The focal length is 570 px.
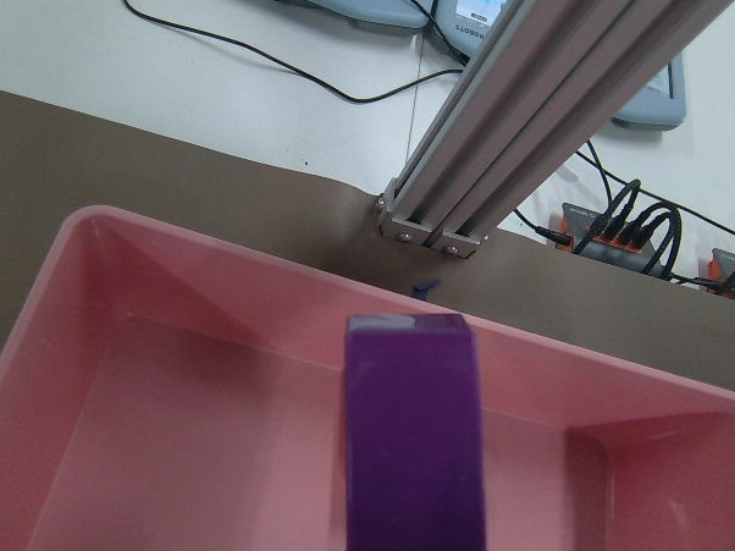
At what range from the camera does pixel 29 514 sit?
0.247 meters

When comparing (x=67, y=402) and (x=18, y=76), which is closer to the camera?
(x=67, y=402)

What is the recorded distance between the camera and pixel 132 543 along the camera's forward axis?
0.868ft

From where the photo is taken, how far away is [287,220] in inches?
14.02

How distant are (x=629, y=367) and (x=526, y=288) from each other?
12.8 centimetres

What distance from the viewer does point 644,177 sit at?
0.617 m

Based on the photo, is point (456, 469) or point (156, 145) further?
point (156, 145)

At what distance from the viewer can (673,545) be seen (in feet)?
0.950

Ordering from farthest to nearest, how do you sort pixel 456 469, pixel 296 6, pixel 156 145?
pixel 296 6
pixel 156 145
pixel 456 469

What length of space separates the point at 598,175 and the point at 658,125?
9.9 centimetres

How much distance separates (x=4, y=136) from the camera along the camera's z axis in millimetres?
329

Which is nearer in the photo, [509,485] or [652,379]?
[652,379]

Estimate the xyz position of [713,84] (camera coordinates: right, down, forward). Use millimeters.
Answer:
(441, -243, 720)

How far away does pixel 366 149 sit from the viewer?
528 millimetres

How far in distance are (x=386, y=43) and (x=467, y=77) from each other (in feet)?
1.165

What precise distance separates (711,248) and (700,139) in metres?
0.150

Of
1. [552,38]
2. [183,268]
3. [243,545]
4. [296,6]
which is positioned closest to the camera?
[552,38]

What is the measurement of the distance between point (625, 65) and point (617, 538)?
260 millimetres

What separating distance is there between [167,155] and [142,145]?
0.016m

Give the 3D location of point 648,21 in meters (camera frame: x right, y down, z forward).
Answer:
(0.102, -0.092, 0.205)

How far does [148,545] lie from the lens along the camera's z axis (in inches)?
10.47

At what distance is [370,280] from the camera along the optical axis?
0.356 meters

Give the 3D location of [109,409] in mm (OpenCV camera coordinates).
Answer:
(-129, 67, 284)
